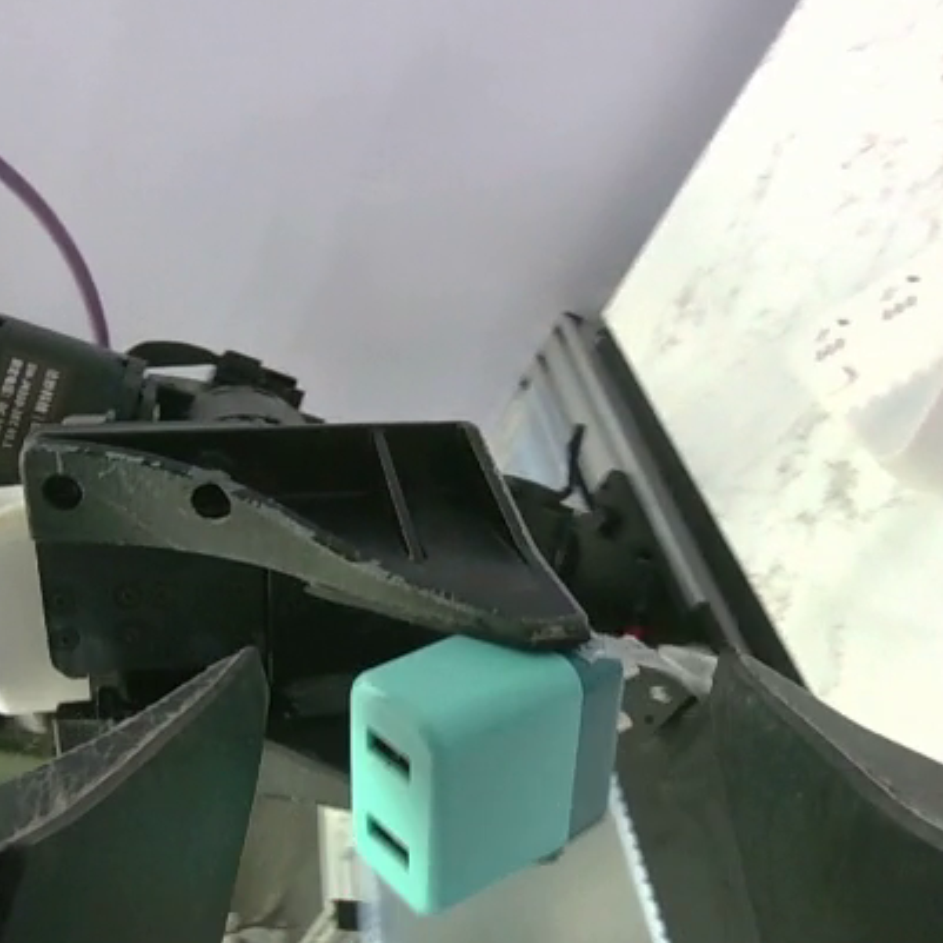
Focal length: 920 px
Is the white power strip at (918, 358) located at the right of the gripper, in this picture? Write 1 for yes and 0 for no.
1
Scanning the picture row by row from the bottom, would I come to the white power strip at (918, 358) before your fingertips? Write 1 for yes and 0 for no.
0.
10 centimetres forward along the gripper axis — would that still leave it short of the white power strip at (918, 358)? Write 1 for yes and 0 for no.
1
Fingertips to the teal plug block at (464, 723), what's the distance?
About 0.009 metres straight-line.
